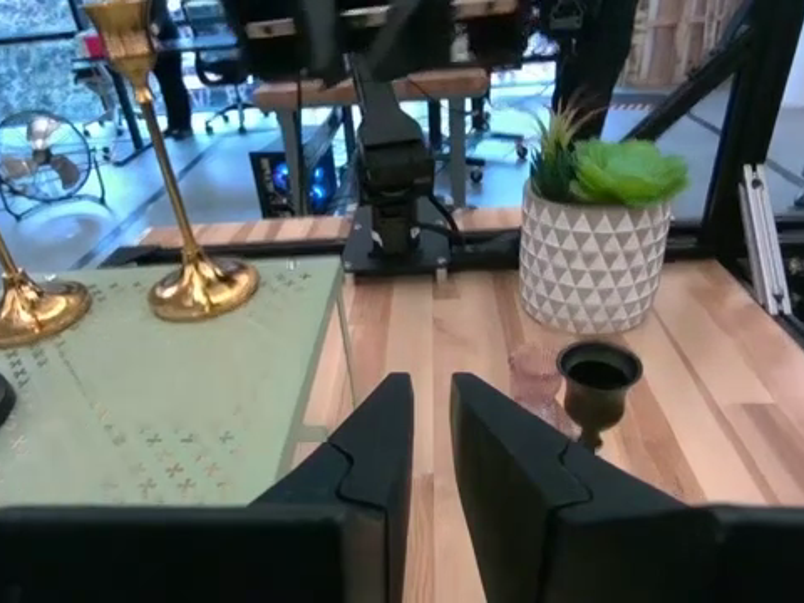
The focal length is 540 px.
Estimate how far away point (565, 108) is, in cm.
50.8
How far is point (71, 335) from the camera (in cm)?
31.5
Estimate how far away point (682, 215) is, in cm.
64.9
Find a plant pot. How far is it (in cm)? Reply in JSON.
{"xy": [593, 245], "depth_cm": 46.6}
